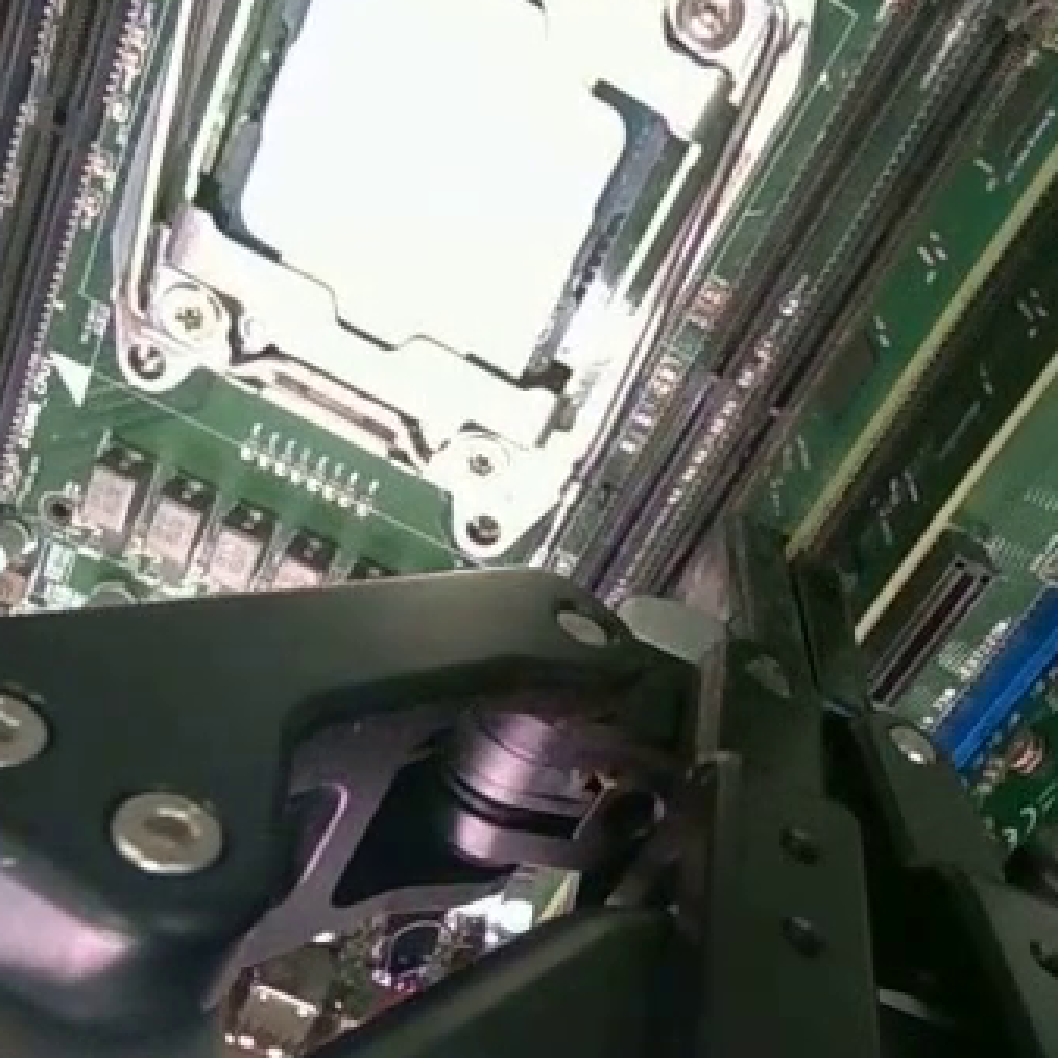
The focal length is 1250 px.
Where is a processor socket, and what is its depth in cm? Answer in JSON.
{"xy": [474, 148], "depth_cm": 16.3}
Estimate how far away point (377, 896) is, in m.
0.113
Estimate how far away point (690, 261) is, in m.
0.173
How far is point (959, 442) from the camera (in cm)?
16.5
